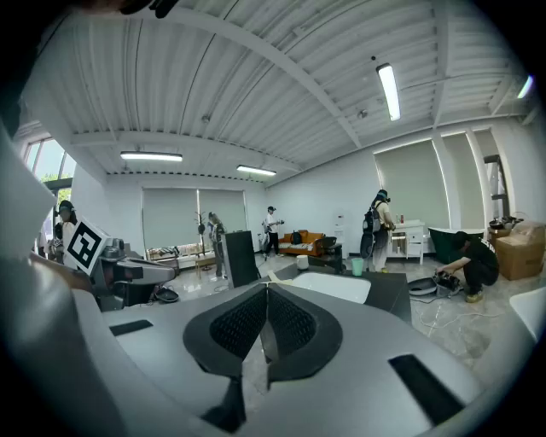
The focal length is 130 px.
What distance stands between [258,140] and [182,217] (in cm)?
312.7

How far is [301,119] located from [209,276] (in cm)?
392.7

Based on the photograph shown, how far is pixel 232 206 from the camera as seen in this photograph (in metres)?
4.612

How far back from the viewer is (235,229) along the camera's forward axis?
4.598 meters

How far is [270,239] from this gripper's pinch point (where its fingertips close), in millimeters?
4142

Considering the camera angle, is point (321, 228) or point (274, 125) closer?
point (274, 125)

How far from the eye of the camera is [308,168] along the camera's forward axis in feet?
12.163

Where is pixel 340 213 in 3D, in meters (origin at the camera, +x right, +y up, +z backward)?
(1.908, 0.153, -3.248)

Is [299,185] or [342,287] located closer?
[342,287]

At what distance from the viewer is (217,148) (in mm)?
2293

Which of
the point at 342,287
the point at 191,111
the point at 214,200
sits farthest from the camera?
the point at 214,200

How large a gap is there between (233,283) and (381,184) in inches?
145.94

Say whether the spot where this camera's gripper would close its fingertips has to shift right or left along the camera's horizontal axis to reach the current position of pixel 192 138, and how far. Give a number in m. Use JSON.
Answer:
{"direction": "left", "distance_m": 1.448}

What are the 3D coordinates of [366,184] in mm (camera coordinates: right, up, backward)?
(2370, 858, -2708)

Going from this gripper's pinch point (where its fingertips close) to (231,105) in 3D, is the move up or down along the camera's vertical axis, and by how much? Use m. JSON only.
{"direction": "up", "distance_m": 1.742}

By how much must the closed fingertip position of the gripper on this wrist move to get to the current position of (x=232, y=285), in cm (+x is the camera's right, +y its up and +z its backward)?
(-55.1, -91.6, -162.7)

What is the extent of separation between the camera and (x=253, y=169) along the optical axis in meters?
3.082

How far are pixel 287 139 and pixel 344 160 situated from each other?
67.92 inches

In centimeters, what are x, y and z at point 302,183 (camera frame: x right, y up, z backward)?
(105.5, 117.8, -412.2)

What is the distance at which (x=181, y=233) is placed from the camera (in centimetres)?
347.2

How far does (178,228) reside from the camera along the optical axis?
135.59 inches

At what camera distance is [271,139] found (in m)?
2.505

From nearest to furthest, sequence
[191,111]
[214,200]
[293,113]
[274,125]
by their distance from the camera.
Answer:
1. [191,111]
2. [293,113]
3. [274,125]
4. [214,200]

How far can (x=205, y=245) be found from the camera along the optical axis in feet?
12.420

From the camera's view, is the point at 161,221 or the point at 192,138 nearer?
the point at 192,138

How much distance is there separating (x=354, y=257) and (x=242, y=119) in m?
3.910

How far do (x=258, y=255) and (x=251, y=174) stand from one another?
9.477 feet
